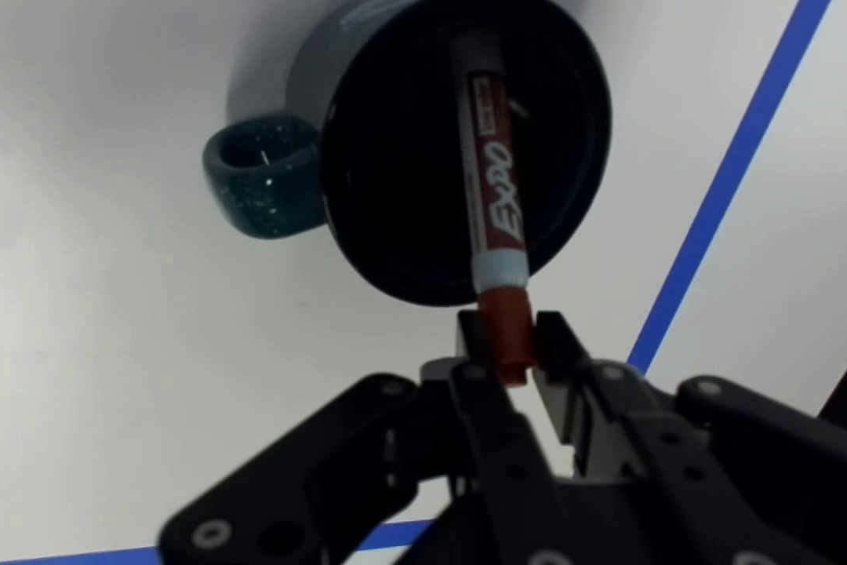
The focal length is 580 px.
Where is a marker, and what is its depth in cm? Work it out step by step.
Location: (484, 104)
Edges: (468, 211), (520, 205)
Apparent span = √((520 - 468)² + (211 - 205)²) = 52 px
Actual span ≈ 1.6 cm
Distance = focal length · actual span / apparent span = 580 · 1.6 / 52 = 17.8 cm
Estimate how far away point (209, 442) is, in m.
0.31
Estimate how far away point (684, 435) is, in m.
0.10
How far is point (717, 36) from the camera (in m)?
0.30
